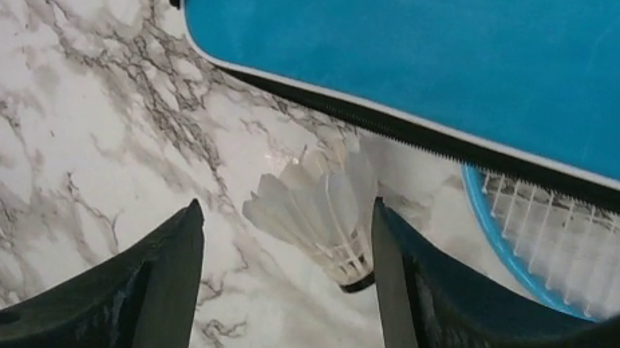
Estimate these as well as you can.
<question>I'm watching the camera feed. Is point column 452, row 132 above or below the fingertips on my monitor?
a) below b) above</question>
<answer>b)</answer>
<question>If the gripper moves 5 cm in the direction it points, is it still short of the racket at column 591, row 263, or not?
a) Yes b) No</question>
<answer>b)</answer>
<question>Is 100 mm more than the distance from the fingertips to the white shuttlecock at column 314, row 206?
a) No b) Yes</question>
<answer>b)</answer>
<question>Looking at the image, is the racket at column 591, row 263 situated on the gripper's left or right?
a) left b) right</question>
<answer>b)</answer>
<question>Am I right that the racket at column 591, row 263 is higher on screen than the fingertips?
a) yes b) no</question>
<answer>b)</answer>
